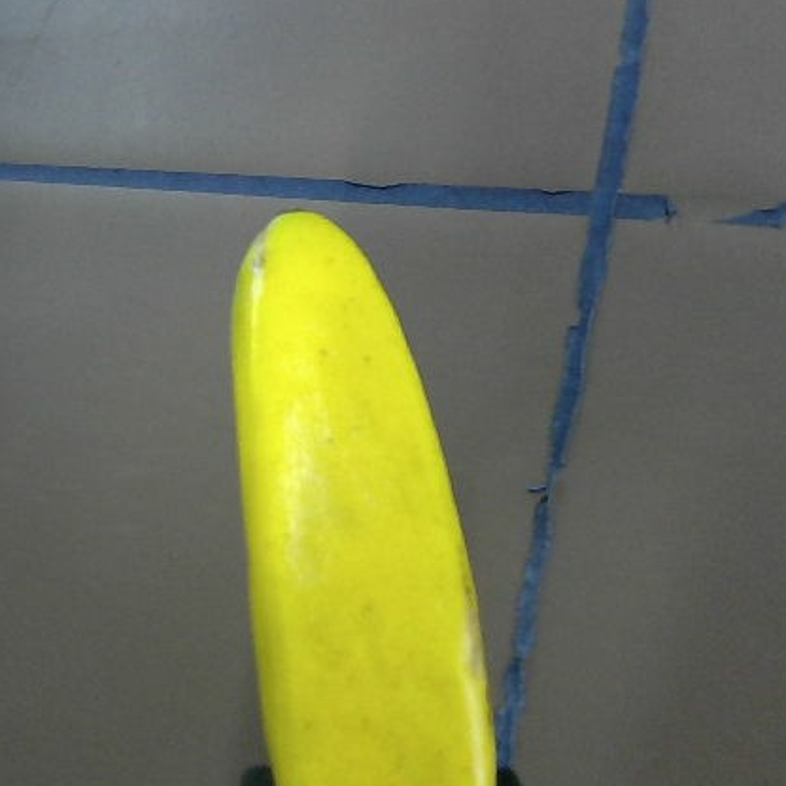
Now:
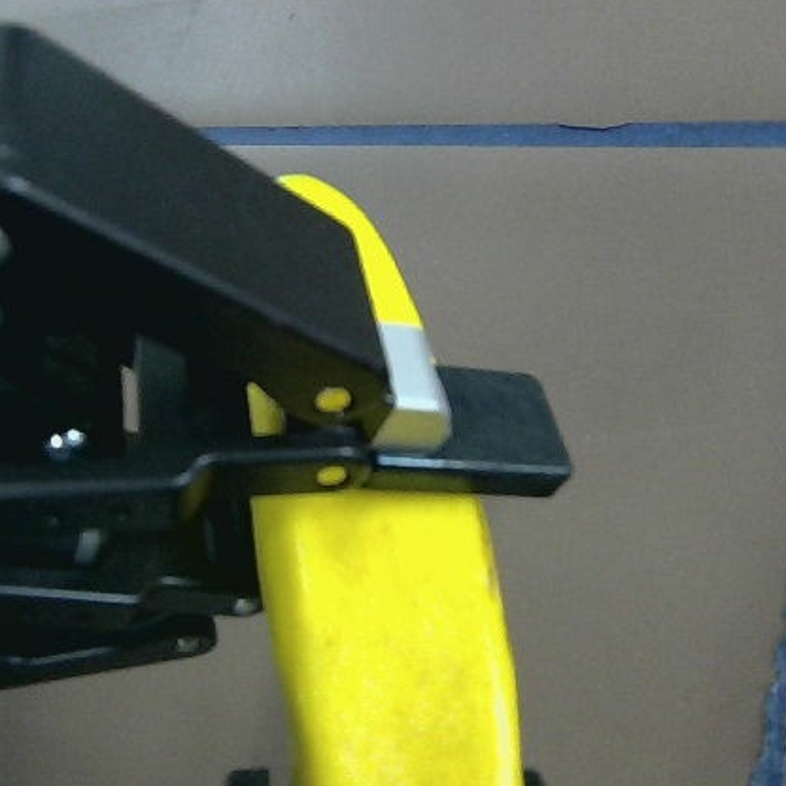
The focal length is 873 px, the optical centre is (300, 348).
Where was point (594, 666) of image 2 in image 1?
hidden
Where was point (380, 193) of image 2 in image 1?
[189, 238]
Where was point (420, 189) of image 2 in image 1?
[224, 236]
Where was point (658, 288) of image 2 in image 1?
[421, 338]
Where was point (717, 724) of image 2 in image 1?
hidden
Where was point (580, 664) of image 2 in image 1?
hidden
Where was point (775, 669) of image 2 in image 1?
[504, 693]
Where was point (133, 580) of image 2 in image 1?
moved
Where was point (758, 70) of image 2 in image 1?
[512, 141]
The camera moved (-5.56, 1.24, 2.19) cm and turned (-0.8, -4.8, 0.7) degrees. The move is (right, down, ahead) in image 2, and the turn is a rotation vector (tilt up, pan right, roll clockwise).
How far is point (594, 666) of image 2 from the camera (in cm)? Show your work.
Match in image 1: hidden, so can't triangulate
Depth by eye ≈ 31.3 cm
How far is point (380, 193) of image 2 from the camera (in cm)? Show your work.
Match in image 1: (189, 238)
Lens distortion: small
With the camera's turn undone = (189, 238) rotated by (0.8, 4.8, -0.7) degrees = (261, 227)
Disparity in x = 261 - 380 = -119 px
Pixels from centre = 261 - 300 = -39 px
Depth = (focal length · move right - pixels from centre · move ahead) / disparity = (873 · (-5.56) - (-39) · 2.19) / (-119) = (-4853.88 - (-85.41)) / (-119) = -4768.47 / (-119) = 40.1 cm
